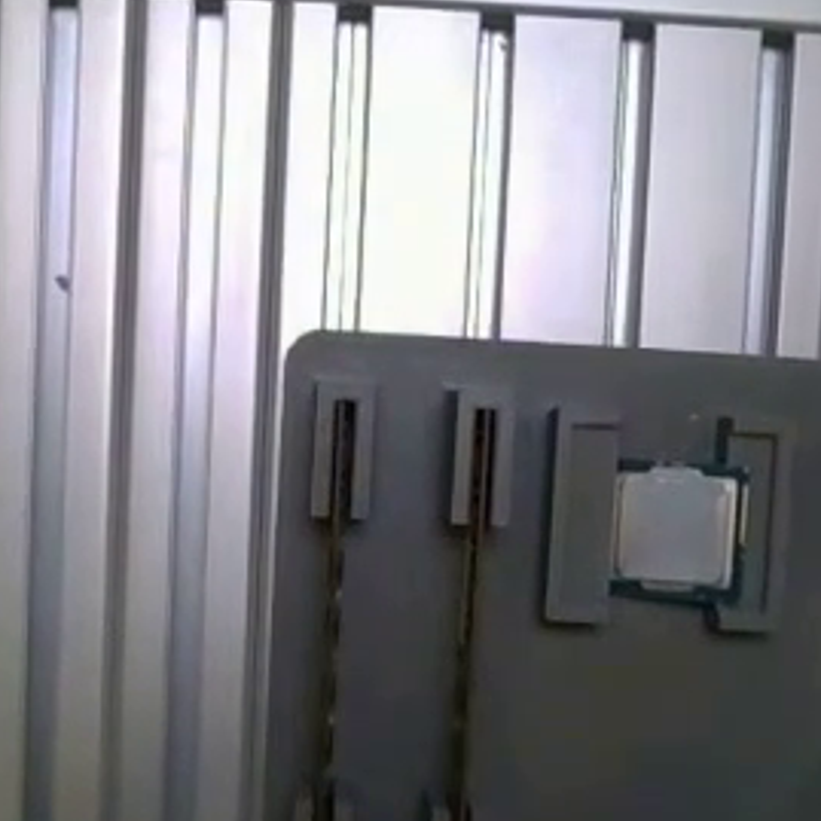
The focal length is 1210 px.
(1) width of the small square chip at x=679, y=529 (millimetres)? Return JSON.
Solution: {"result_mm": 33}
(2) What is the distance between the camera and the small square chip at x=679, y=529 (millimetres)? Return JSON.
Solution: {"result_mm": 324}
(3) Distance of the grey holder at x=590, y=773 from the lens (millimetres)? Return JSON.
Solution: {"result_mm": 335}
